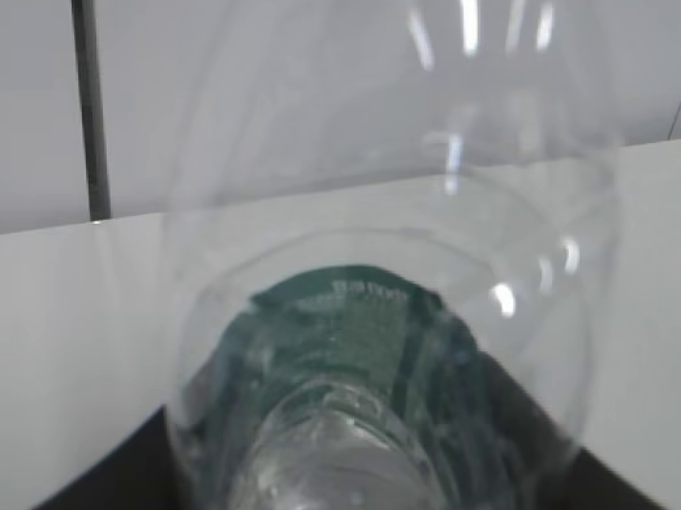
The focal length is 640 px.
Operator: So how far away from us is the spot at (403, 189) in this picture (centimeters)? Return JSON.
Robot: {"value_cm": 33.7}
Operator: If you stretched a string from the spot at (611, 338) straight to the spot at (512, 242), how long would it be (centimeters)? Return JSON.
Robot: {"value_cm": 7.0}
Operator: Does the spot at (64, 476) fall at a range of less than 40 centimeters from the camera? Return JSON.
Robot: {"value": true}
